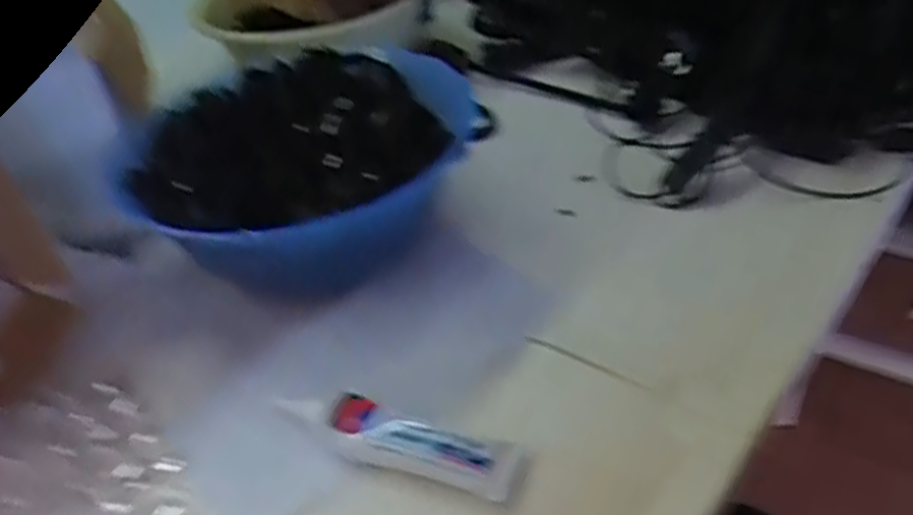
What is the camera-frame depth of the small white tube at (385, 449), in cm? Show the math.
Edges: (277, 401), (514, 478)
Real span parallel to the image plane ≈ 13.1 cm
Span in pixels = √((514 − 277)² + (478 − 401)²) = 249 px
Focal length ≈ 800 px
Distance = focal length × real span ÷ span in pixels = 800 × 13.1 ÷ 249 = 42.1 cm
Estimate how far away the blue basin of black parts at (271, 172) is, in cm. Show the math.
Edges: (121, 207), (471, 89)
Real span parallel to the image plane ≈ 25.7 cm
Span in pixels = √((471 − 121)² + (207 − 89)²) = 369 px
Distance = focal length × real span ÷ span in pixels = 800 × 25.7 ÷ 369 = 55.7 cm
